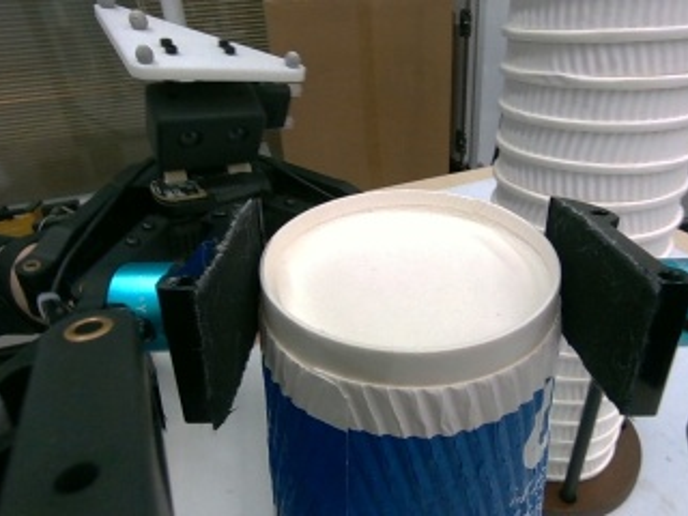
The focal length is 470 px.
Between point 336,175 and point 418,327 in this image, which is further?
point 336,175

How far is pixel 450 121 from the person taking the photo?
78.14 inches

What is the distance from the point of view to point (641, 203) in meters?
0.167

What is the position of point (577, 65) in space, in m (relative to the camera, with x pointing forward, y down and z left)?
(0.154, -0.066, -0.080)

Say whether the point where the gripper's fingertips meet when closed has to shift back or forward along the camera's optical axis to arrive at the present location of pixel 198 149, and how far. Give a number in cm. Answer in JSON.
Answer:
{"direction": "forward", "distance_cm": 6.9}

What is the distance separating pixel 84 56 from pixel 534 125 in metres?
2.391

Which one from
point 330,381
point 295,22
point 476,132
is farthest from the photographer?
point 476,132

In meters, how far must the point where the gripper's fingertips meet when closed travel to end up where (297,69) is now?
0.101

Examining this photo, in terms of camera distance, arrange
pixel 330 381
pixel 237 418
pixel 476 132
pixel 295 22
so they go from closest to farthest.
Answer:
pixel 330 381
pixel 237 418
pixel 295 22
pixel 476 132

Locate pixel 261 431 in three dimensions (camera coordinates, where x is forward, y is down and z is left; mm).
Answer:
(309, 113, 54)

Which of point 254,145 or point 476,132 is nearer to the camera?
point 254,145

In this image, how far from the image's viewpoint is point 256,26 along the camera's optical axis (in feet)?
6.175

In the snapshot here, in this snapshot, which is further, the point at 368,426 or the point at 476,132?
the point at 476,132

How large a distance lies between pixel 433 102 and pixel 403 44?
263mm

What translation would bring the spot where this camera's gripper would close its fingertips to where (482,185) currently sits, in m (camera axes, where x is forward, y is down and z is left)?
(0.545, -0.109, -0.184)

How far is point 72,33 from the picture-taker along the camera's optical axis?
199.5 cm

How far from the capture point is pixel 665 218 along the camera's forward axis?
0.175 meters

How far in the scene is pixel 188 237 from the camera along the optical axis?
0.616ft

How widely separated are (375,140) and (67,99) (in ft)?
4.581

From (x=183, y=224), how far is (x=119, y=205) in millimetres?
24

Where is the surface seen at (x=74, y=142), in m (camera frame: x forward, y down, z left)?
(2.248, -0.540, 1.263)

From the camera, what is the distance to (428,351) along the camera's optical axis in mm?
70

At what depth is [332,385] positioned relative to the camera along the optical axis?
74 mm

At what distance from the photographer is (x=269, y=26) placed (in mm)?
1694

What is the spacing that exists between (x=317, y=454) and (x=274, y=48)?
6.065 ft

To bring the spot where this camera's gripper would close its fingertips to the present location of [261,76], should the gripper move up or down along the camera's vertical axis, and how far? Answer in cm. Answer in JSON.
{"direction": "up", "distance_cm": 7.1}

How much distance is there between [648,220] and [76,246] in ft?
0.678
